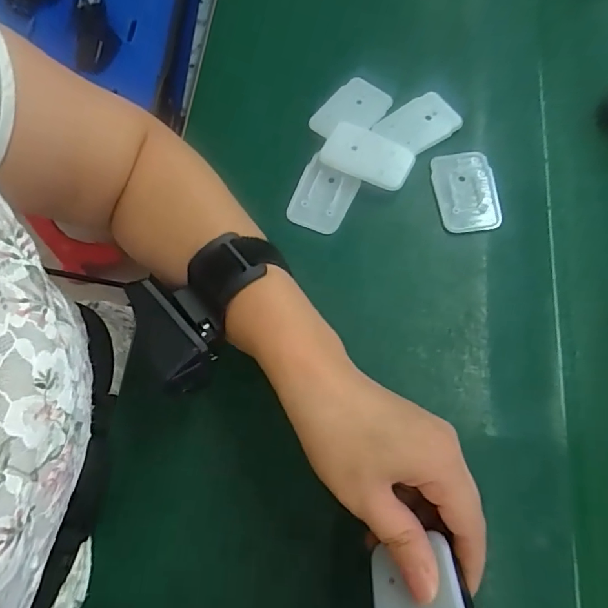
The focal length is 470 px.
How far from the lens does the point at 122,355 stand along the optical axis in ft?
1.184

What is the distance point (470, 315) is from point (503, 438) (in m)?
0.084

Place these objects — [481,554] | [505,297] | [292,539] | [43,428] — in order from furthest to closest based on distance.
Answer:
[505,297]
[292,539]
[481,554]
[43,428]

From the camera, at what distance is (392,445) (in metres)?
0.207

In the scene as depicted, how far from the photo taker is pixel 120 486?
29.7 cm

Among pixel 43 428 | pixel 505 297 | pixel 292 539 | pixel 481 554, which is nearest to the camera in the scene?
pixel 43 428

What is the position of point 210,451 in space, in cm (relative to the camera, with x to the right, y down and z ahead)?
(-6.2, 9.8, 31.2)

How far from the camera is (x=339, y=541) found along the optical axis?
298 mm

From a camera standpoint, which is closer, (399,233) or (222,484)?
(222,484)

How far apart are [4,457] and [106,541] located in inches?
6.23

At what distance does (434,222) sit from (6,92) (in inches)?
10.89

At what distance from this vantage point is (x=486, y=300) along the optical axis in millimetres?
334

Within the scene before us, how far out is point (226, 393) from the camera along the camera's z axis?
0.313 m

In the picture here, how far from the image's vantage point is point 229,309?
0.803 feet

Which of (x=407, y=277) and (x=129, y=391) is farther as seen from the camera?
(x=407, y=277)

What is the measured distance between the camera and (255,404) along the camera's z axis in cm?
31.5

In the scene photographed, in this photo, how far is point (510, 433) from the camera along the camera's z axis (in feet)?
0.984

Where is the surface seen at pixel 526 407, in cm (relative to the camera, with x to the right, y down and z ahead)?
(14.2, 6.6, 30.0)

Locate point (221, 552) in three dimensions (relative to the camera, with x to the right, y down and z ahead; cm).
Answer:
(-5.2, 15.7, 29.7)

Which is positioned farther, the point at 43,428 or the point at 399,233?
the point at 399,233

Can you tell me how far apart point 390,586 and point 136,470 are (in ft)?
0.557

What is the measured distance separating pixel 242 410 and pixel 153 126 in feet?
0.619

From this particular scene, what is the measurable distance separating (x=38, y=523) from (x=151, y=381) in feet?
0.418
